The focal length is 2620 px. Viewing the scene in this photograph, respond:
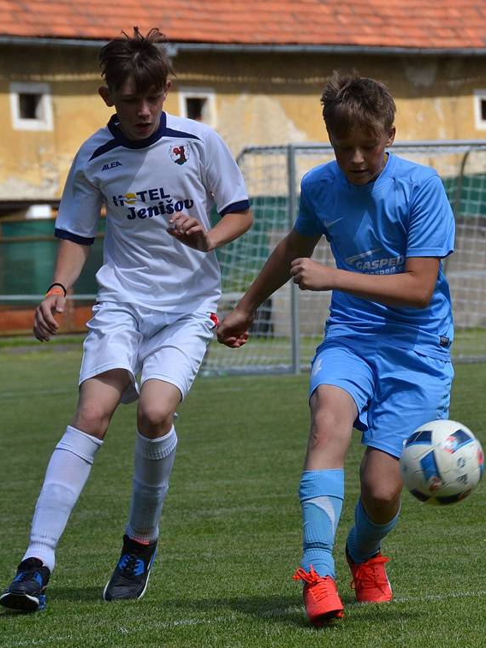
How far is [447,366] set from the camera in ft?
29.1

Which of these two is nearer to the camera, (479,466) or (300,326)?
(479,466)

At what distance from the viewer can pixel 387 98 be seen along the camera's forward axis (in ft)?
27.5

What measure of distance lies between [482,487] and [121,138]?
4174 mm

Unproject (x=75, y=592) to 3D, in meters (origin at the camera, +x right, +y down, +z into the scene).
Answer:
(-0.61, 0.98, 9.58)

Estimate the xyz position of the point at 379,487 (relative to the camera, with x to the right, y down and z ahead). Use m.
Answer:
(0.44, 0.53, 8.51)

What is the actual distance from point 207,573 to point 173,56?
4222 cm

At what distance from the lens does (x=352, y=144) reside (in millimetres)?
8345

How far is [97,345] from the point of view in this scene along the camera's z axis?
31.4 feet

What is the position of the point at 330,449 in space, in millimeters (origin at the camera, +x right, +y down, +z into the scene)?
(276, 396, 8234)

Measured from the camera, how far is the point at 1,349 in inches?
1727

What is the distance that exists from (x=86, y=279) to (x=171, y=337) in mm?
35789

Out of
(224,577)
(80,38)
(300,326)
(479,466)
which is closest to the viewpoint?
(479,466)

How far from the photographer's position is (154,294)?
9.92 meters

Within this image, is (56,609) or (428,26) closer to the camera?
(56,609)

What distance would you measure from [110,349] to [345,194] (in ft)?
3.92

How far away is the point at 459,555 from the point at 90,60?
4145cm

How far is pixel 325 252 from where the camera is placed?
36.7 metres

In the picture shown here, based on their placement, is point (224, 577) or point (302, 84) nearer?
point (224, 577)

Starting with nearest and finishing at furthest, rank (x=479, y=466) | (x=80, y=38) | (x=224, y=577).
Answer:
(x=479, y=466) → (x=224, y=577) → (x=80, y=38)

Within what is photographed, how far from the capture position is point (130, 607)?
8896 mm

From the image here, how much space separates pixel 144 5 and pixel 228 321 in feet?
144

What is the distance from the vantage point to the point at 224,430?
19.7 m
